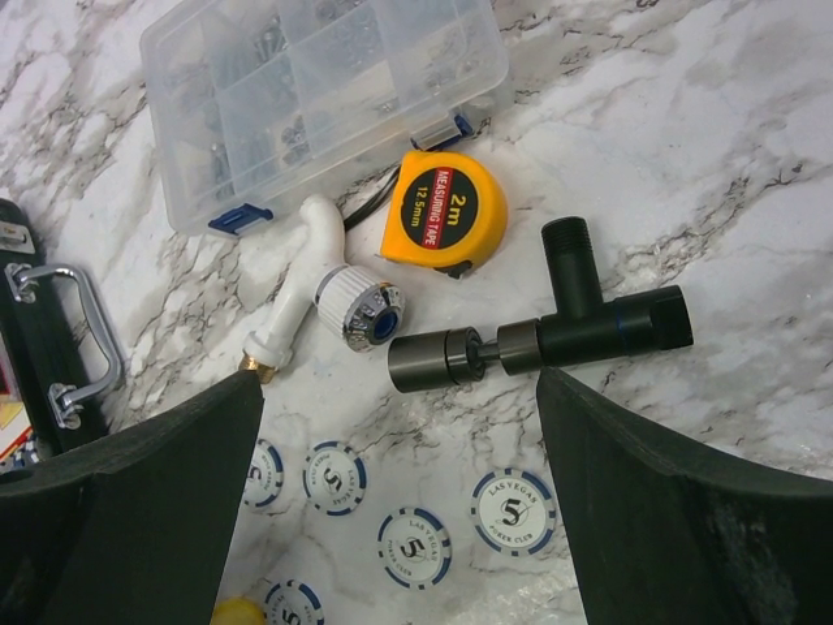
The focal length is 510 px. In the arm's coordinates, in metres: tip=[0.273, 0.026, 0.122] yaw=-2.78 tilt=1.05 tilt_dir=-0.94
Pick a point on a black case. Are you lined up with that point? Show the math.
Black case: at (35, 331)
Going straight down, the gripper lands at: (504, 378)
Gap right in the picture ≈ -0.331 m
Gap up in the picture ≈ 0.036 m
Picture right, in the arm's axes = (cos(yaw), sin(yaw)) = (cos(-2.78), sin(-2.78)) = (-0.935, -0.354)
Picture up, in the arm's axes = (-sin(yaw), cos(yaw)) = (0.354, -0.935)
Move = gap right × picture right + gap up × picture up = -0.331 × (-0.935, -0.354) + 0.036 × (0.354, -0.935) = (0.322, 0.084) m
Goal = tip + move = (0.273, 0.026) + (0.322, 0.084) = (0.595, 0.110) m
Length of the move = √(0.322² + 0.084²) = 0.333 m
Lined up (within 0.02 m)? 0.333 ≥ 0.02, so no
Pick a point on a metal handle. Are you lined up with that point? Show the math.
Metal handle: at (68, 397)
Going straight down, the gripper lands at: (504, 378)
Gap right in the picture ≈ -0.288 m
Gap up in the picture ≈ -0.010 m
Picture right, in the arm's axes = (cos(yaw), sin(yaw)) = (cos(-2.78), sin(-2.78)) = (-0.935, -0.354)
Picture up, in the arm's axes = (-sin(yaw), cos(yaw)) = (0.354, -0.935)
Move = gap right × picture right + gap up × picture up = -0.288 × (-0.935, -0.354) + (-0.010) × (0.354, -0.935) = (0.266, 0.111) m
Goal = tip + move = (0.273, 0.026) + (0.266, 0.111) = (0.539, 0.137) m
Length of the move = √(0.266² + 0.111²) = 0.288 m
Lined up (within 0.02 m)? 0.288 ≥ 0.02, so no
